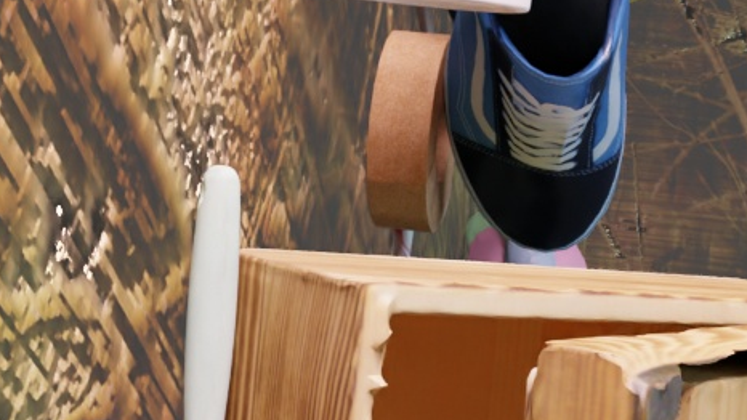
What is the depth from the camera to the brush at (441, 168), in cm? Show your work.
Edge pixels: (433, 9), (433, 233)
Physical span across the view ≈ 11.6 cm
Span in pixels = 233 - 9 = 224 px
Focal length ≈ 1470 px
Distance = focal length × physical span / span in pixels = 1470 × 11.6 / 224 = 76.1 cm
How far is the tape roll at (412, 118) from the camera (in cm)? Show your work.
Edge pixels: (415, 31), (403, 230)
Physical span across the view ≈ 9.5 cm
Span in pixels = √((415 - 403)² + (230 - 31)²) = 199 px
Distance = focal length × physical span / span in pixels = 1470 × 9.5 / 199 = 70.2 cm
